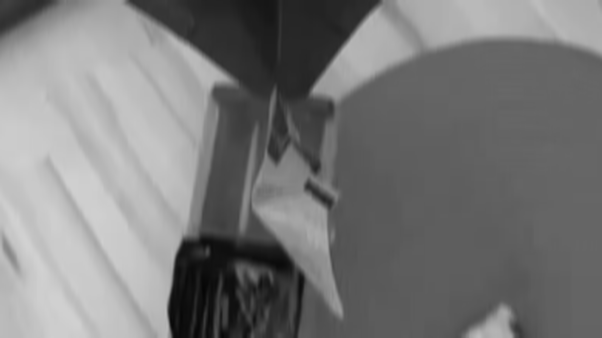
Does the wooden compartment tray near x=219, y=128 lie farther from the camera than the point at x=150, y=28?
No.
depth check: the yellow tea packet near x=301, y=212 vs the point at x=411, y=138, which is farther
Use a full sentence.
As for the yellow tea packet near x=301, y=212 and the point at x=411, y=138, the farther away is the point at x=411, y=138.
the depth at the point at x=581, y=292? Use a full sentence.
The scene depth at the point at x=581, y=292 is 324 mm.
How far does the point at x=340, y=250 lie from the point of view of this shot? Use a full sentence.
Judging by eye, the point at x=340, y=250 is 331 mm from the camera.
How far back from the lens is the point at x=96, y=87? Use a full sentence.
The scene depth at the point at x=96, y=87 is 351 mm.
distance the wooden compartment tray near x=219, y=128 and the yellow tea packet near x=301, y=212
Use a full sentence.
The wooden compartment tray near x=219, y=128 and the yellow tea packet near x=301, y=212 sit about 192 mm from each other.
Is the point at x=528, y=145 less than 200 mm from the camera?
No.
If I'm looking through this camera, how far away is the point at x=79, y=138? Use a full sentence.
The camera is separated from the point at x=79, y=138 by 345 mm.
